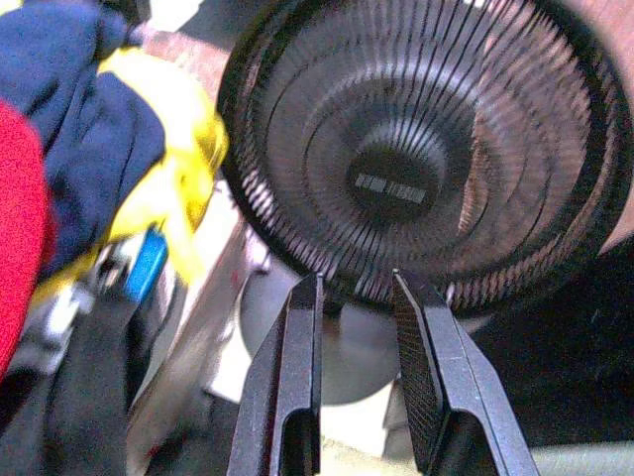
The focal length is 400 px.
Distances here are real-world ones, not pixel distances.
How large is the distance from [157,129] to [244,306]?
0.59 meters

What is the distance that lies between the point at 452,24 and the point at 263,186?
20.5 cm

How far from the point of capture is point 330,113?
0.35 metres

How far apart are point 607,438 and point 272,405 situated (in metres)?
0.29

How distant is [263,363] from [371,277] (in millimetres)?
332

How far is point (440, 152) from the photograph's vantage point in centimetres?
33.9

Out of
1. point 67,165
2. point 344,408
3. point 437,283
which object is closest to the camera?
point 67,165

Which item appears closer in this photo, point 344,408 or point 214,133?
point 214,133

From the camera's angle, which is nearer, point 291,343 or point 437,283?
point 291,343

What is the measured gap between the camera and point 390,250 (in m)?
0.40

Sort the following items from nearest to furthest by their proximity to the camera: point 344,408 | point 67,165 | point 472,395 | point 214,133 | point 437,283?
point 472,395 → point 67,165 → point 214,133 → point 437,283 → point 344,408

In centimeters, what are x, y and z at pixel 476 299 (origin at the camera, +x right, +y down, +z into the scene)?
(14.8, 6.3, 36.8)

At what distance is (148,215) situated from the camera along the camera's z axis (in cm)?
20.7

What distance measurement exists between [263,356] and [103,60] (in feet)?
0.71

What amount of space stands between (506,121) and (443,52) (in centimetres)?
7.5

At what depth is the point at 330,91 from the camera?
1.120 feet

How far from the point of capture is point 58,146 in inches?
7.07

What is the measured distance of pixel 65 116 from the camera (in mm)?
189

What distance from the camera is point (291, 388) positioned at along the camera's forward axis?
7.1 cm

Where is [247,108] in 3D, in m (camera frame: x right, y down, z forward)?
(-0.061, -0.108, 0.349)

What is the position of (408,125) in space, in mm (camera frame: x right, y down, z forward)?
(78, -90, 338)

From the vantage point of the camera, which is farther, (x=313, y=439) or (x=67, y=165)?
(x=67, y=165)

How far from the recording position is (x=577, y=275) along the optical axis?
1.060 feet
